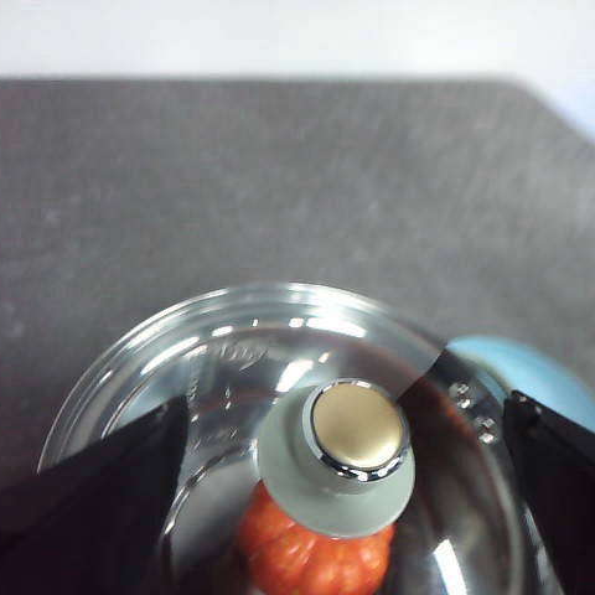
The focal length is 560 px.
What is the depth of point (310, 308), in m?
0.339
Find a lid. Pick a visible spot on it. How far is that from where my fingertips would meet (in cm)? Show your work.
Where the fingertips would meet: at (347, 411), depth ~ 13.3 cm
Lid: at (303, 410), depth ~ 22.6 cm
Forward = object depth - fingertip depth = 22.6 - 13.3 = 9.3 cm
Right of the fingertips ~ -1.8 cm
Down from the fingertips ~ 1.8 cm
Straight-line distance = sqrt(forward**2 + right**2 + down**2) = sqrt(9.3**2 + (-1.8)**2 + 1.8**2) = 9.6 cm
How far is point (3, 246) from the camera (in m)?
0.462
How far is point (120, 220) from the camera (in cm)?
52.0
